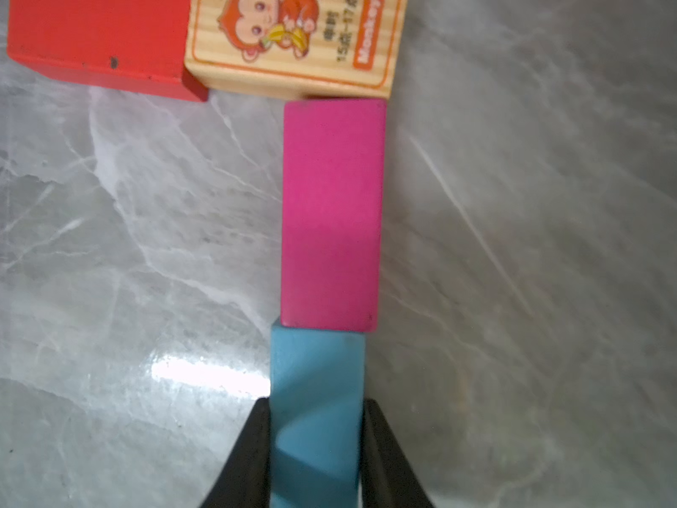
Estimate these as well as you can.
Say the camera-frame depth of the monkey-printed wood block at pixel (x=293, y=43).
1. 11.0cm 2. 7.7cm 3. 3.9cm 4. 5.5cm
2.
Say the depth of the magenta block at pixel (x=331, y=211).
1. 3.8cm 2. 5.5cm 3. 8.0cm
3.
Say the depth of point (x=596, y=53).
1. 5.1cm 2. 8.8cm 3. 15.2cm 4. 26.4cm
2.
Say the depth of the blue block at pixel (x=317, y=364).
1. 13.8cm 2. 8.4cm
2.
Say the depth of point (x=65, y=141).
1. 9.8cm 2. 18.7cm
1.
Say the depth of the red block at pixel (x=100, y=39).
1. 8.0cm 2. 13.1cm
1.
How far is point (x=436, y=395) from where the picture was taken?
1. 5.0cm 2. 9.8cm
2.
